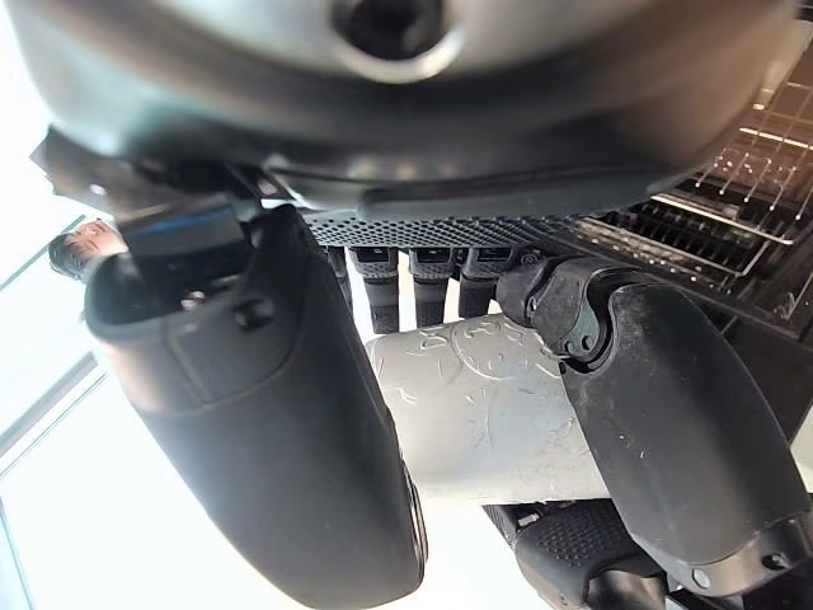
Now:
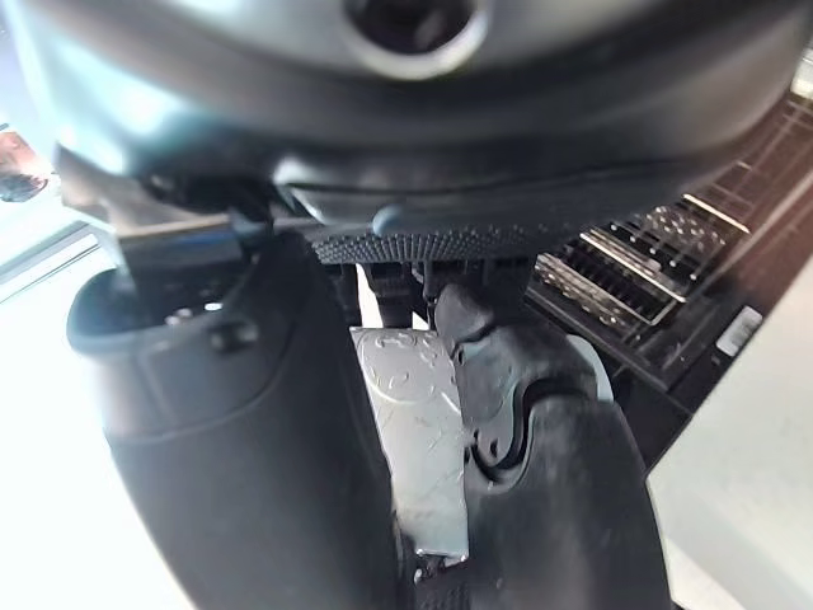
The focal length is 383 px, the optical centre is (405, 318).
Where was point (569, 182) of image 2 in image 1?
on the gripper
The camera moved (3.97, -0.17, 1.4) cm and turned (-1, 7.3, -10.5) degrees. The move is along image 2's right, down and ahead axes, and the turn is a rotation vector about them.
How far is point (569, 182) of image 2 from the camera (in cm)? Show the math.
Same point in image 1: it moves with the camera, so can't triangulate
Estimated depth: about 5.5 cm
